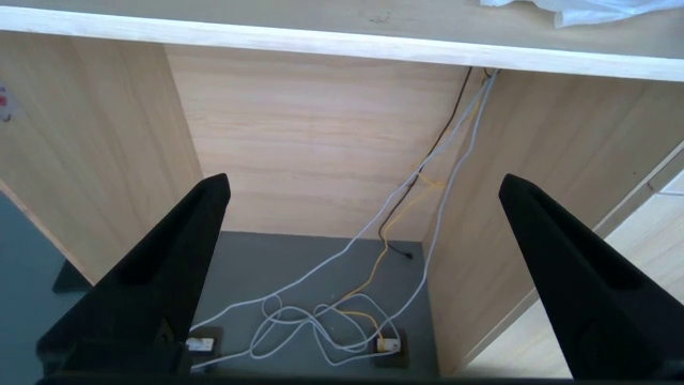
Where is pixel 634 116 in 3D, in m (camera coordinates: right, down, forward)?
(0.353, -0.102, 0.443)

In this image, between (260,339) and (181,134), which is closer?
(181,134)

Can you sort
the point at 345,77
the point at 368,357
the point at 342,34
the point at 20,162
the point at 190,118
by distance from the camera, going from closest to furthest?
the point at 342,34 → the point at 20,162 → the point at 345,77 → the point at 190,118 → the point at 368,357

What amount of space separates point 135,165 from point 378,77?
559 millimetres

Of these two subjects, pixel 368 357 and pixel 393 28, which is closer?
pixel 393 28

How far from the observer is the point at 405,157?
1.019m

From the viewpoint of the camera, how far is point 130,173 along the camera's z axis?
2.328 ft

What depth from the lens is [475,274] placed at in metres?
0.851

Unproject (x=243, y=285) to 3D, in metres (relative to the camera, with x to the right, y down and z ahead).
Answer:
(-0.327, 0.276, 1.169)

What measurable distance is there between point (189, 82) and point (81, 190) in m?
0.399

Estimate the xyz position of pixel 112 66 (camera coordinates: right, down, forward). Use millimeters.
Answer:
(-415, -238, 645)

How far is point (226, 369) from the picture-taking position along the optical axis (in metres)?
1.042

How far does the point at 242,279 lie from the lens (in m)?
1.179

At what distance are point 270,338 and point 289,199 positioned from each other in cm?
42.4

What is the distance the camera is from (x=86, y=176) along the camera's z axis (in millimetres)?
586

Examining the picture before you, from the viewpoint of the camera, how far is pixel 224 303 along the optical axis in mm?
1127

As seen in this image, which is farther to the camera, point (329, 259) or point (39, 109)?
point (329, 259)

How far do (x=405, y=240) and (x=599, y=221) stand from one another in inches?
32.58

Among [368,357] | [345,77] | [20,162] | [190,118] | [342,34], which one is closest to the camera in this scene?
[342,34]

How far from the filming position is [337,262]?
4.044ft

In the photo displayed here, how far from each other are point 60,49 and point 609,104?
0.776m

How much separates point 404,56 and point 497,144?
0.590m

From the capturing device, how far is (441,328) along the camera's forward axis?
1049 mm
